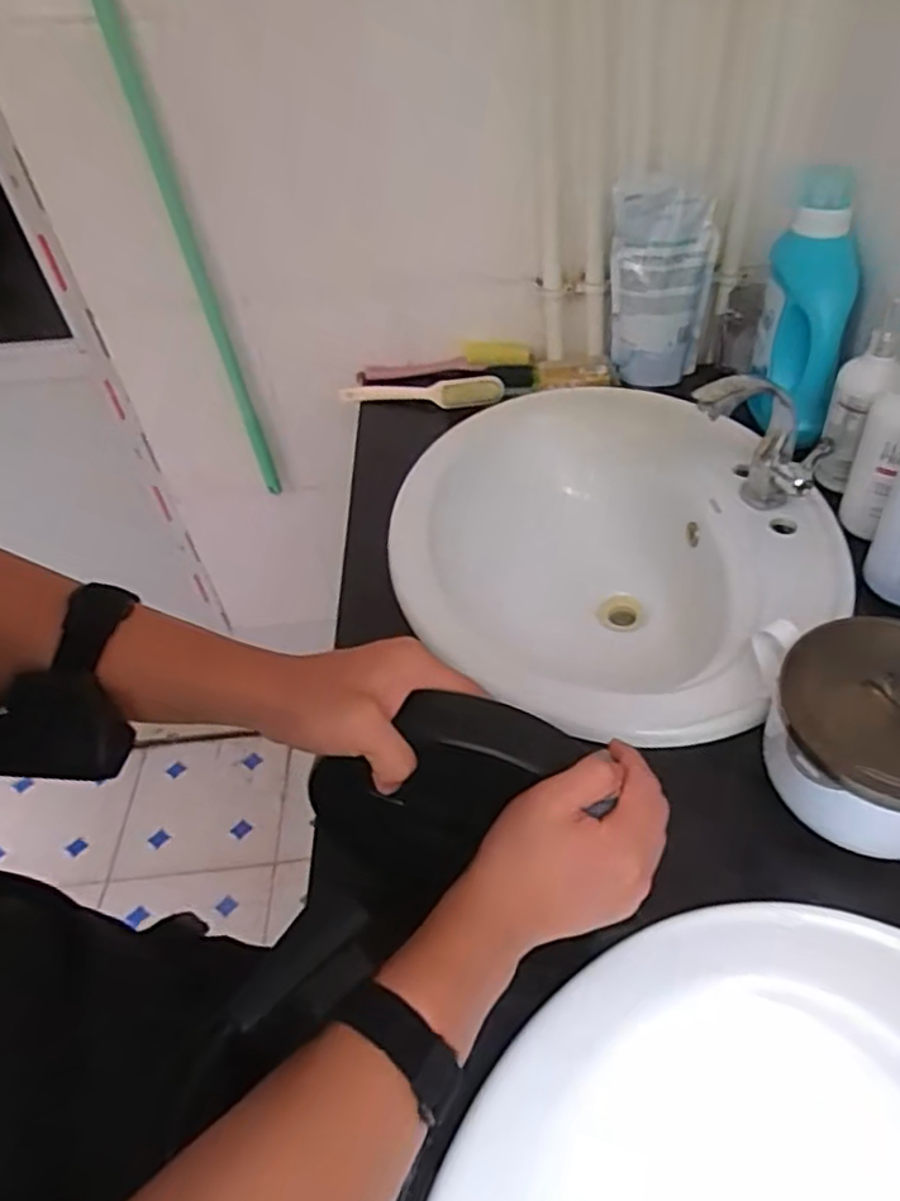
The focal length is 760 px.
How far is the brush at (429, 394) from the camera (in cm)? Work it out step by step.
Edge pixels: (343, 401), (504, 389)
Real size parallel to the image plane ≈ 21.4 cm
Apparent size = √((504 - 343)² + (401 - 389)²) = 161 px
Depth = focal length · real size / apparent size = 760 · 21.4 / 161 = 101.0 cm
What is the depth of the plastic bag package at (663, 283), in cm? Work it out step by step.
Edge pixels: (663, 176), (663, 388)
Real size parallel to the image plane ≈ 26.8 cm
Apparent size = 388 - 176 = 212 px
Depth = focal length · real size / apparent size = 760 · 26.8 / 212 = 96.1 cm
